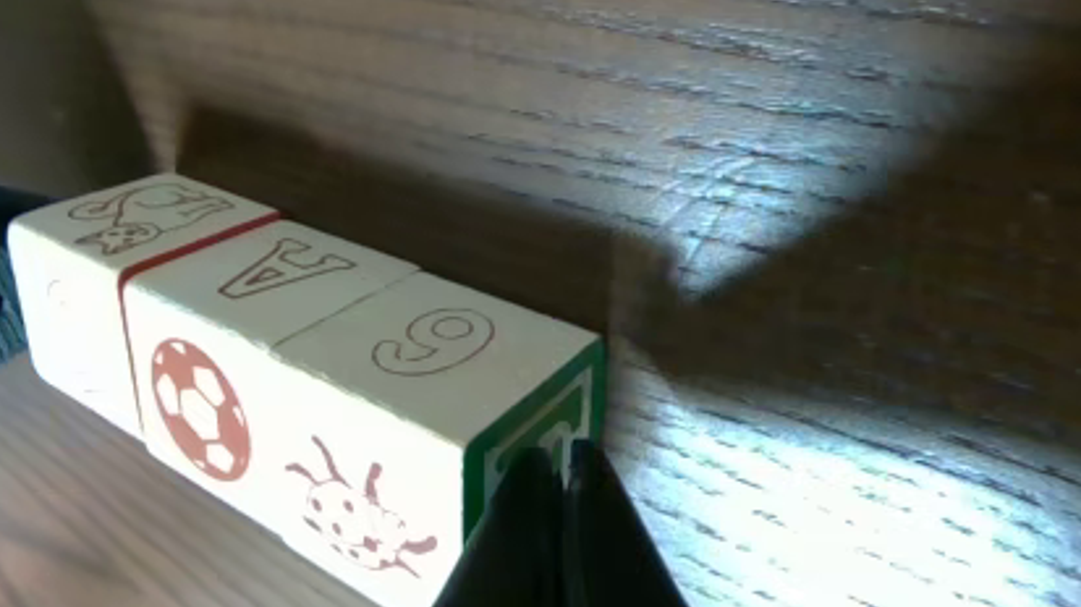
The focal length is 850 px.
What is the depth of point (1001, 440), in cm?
8.5
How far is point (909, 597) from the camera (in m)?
0.097
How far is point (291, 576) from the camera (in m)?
0.172
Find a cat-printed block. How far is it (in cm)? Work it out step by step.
Pixel: (100, 236)
Endpoints: (44, 377), (172, 176)
Size in pixels = sqrt((172 - 44)^2 + (377 - 176)^2) = 238 px
Real size: about 3.8 cm
Depth = focal length * real size / size in pixels = 850 * 3.8 / 238 = 13.6 cm
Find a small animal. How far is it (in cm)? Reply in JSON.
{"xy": [160, 208], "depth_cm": 13.8}
